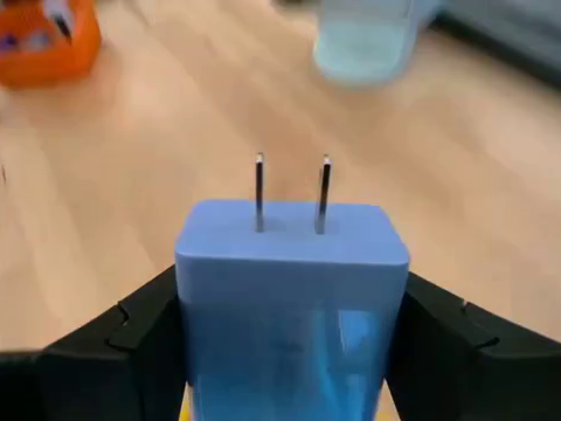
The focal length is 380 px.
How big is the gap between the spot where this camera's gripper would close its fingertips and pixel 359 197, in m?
0.234

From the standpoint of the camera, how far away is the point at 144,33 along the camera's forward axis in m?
0.501

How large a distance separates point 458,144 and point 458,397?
1.058ft

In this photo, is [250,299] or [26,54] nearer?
[250,299]

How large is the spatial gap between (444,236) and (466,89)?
0.165 meters

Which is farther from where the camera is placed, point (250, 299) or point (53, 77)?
point (53, 77)

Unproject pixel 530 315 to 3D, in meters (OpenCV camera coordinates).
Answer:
(0.167, 0.071, 0.271)

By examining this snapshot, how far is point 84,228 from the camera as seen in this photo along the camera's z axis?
1.137ft

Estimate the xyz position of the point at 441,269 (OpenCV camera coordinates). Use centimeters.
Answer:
(11.8, 4.4, 29.3)

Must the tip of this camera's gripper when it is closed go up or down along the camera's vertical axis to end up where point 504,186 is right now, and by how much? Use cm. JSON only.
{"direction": "up", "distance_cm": 3.7}

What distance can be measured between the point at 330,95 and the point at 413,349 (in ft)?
1.154

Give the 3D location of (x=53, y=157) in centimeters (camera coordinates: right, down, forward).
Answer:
(-25.4, -5.9, 40.1)

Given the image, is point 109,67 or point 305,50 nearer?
point 305,50

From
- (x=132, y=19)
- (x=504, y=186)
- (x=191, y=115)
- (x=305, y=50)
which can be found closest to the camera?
(x=504, y=186)

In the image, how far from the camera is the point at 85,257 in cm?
33.0

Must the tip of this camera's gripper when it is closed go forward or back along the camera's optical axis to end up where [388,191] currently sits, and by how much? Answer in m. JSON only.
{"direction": "forward", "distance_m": 0.222}

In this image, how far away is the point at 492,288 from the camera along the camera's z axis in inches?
11.11

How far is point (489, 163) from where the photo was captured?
0.336 meters

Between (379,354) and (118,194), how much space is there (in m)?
0.337

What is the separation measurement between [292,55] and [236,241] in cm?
40.7

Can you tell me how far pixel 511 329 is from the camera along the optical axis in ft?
0.223

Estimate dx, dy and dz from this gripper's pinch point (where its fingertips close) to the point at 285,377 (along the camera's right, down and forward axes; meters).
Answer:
(0.000, 0.019, -0.027)

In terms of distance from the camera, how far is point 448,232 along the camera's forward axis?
1.009ft

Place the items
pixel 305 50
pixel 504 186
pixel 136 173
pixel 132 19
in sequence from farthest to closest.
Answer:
pixel 132 19 → pixel 305 50 → pixel 136 173 → pixel 504 186

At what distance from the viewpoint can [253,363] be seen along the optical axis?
82mm

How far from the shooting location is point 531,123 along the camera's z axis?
352 mm
